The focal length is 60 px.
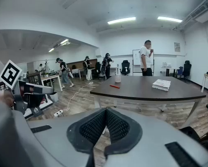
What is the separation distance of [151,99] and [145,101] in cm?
4.9

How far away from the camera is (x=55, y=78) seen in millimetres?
5352

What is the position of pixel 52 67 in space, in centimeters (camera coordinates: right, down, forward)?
(-544.7, -153.7, 545.1)

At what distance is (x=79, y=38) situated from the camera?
89.06 inches

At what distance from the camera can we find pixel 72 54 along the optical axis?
509.5cm

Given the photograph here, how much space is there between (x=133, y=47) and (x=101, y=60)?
2.279 metres

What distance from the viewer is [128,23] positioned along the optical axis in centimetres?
239.5

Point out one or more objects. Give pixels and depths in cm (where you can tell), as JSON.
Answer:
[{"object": "clear pen holder", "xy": [117, 78]}, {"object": "table", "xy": [182, 94]}, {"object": "red marker", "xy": [115, 86], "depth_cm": 68.3}]

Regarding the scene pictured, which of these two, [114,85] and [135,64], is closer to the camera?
[114,85]

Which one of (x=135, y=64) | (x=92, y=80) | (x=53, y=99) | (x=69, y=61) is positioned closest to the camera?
(x=53, y=99)

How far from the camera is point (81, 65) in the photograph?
5.100 m

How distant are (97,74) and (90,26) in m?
3.080

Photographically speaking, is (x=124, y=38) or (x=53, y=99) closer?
(x=53, y=99)

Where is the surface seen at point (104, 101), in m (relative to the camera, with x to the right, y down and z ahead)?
(-0.002, 0.496, 1.746)

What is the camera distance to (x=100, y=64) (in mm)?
4170

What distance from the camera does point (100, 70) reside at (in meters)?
4.206

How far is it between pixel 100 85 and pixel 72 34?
8.487 feet

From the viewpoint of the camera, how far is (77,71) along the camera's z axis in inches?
194.74
